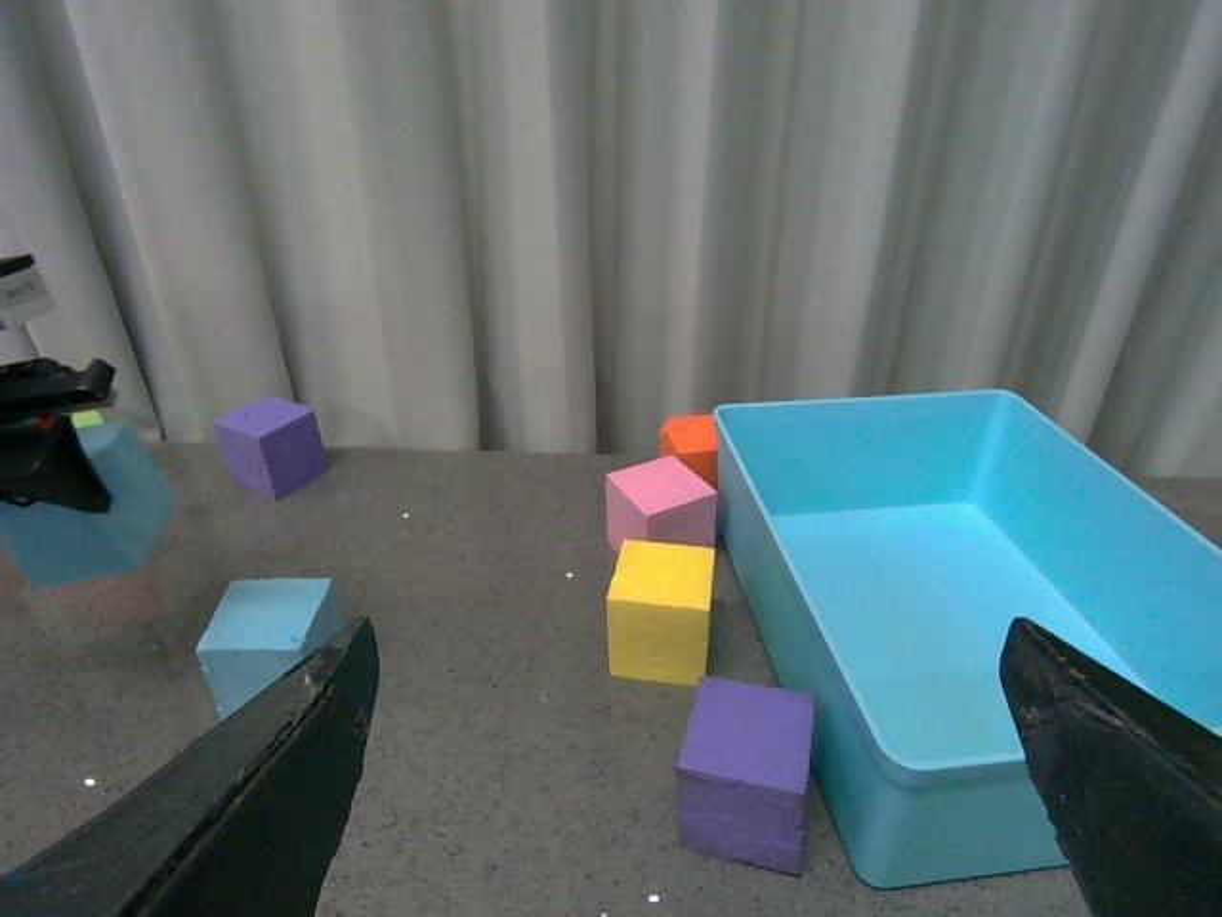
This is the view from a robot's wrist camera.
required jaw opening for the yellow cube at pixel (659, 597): 5.8 centimeters.
